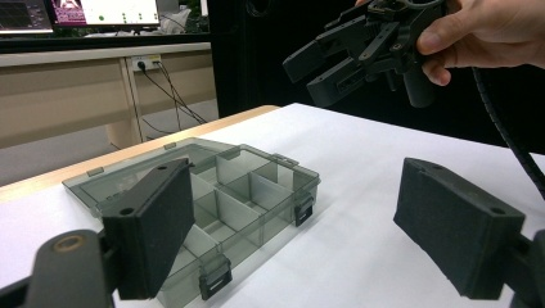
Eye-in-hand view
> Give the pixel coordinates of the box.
(211, 212)
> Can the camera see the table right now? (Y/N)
Y.
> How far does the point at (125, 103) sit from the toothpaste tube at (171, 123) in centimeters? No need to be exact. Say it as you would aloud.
Can't see any toothpaste tube.
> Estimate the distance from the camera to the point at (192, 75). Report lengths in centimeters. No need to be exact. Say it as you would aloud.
One hundred thirty-two centimetres.
